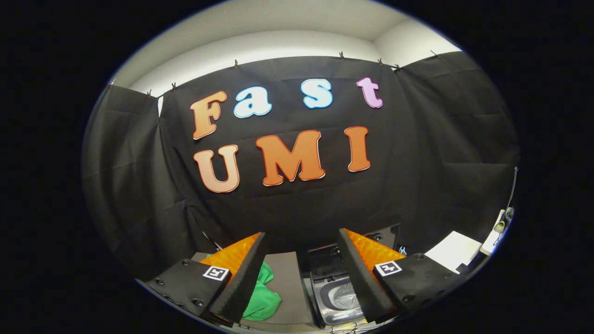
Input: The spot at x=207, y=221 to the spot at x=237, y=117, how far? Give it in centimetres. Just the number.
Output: 85.5
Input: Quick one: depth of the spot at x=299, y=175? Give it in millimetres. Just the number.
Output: 891
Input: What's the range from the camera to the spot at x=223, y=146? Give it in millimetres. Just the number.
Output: 815
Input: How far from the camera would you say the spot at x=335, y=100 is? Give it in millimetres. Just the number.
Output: 871
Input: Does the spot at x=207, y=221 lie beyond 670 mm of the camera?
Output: yes
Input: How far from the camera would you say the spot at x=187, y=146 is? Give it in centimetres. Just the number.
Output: 77.5
